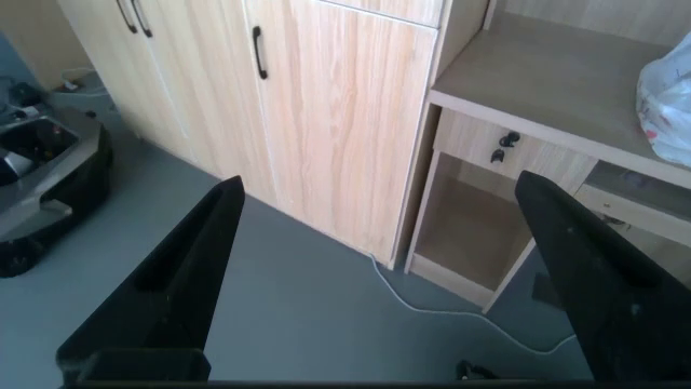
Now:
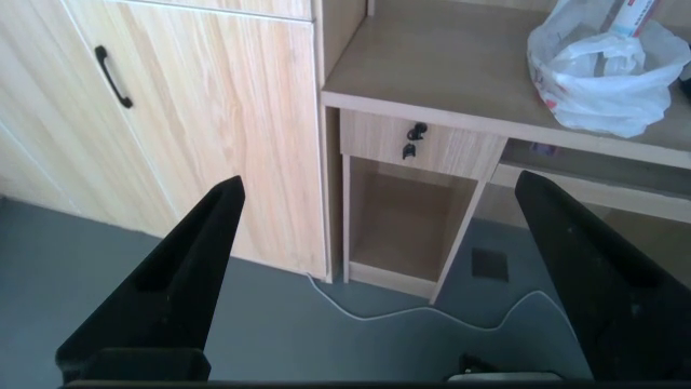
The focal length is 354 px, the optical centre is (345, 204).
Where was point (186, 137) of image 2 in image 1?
[302, 111]
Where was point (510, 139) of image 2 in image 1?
[600, 162]
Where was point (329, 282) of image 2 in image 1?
[390, 269]
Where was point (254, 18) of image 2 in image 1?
[388, 20]
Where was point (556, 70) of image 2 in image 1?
[664, 103]
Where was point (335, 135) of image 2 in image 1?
[431, 131]
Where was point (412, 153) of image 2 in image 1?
[500, 159]
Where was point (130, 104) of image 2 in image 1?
[265, 76]
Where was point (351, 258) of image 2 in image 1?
[416, 250]
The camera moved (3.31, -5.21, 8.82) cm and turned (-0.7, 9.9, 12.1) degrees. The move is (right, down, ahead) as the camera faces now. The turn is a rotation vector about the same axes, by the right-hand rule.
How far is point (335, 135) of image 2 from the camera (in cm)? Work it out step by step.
Match in image 1: (431, 131)
Lens distortion: small
Without the rotation = (431, 131) rotated by (0.7, -9.9, -12.1) degrees = (352, 118)
Disparity in x = 352 - 335 = 17 px
Pixels from centre = 352 - 345 = 7 px
Depth = (focal length · move right - pixels from centre · move ahead) / disparity = (354 · 3.31 - 7 · 8.82) / 17 = (1171.74 - 61.74) / 17 = 1110 / 17 = 65.3 cm
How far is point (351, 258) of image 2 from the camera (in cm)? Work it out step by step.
Match in image 1: (416, 250)
Lens distortion: small
Without the rotation = (416, 250) rotated by (0.7, -9.9, -12.1) degrees = (362, 236)
Disparity in y = 236 - 258 = -22 px
Pixels from centre = 236 - 204 = 32 px
Depth = (focal length · move down - pixels from centre · move ahead) / disparity = (354 · (-5.21) - 32 · 8.82) / (-22) = (-1844.34 - 282.24) / (-22) = -2126.58 / (-22) = 96.7 cm
